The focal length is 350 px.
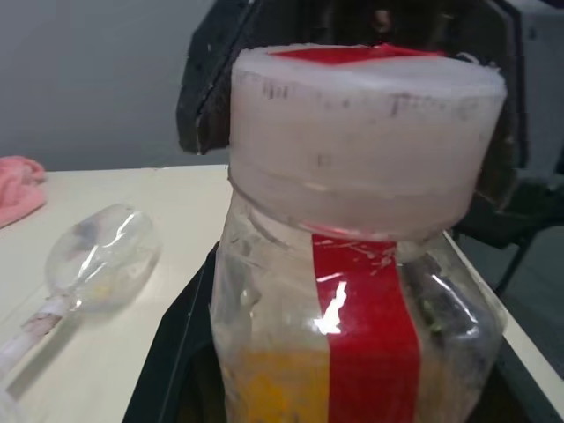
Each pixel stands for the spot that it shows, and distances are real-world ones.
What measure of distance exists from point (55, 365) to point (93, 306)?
0.051 meters

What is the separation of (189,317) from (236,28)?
5.3 cm

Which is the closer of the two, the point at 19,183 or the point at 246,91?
the point at 246,91

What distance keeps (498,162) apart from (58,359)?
12.05 inches

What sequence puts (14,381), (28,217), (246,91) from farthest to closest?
1. (28,217)
2. (14,381)
3. (246,91)

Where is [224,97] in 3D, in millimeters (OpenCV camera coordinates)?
(-10, -21, 63)

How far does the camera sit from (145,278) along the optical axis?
0.333 metres

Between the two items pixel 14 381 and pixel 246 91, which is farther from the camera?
pixel 14 381

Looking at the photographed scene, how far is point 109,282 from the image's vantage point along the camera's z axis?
0.294 m

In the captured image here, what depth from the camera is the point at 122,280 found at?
305 mm

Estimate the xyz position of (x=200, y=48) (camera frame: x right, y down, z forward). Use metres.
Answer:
(-0.015, -0.029, 0.062)

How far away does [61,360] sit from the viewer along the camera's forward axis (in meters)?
0.256

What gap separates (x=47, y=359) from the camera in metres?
0.257

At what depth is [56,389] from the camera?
234mm

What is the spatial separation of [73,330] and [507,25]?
0.329 metres

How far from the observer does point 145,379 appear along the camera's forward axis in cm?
5.6

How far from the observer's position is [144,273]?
330mm

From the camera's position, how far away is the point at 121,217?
31.5 cm

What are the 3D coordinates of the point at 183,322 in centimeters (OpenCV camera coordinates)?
(-1.8, 2.0, 6.3)

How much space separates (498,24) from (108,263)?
30.5 centimetres

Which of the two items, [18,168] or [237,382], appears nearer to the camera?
[237,382]

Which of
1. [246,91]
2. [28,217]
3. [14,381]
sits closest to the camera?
[246,91]

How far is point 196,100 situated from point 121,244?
0.915 ft
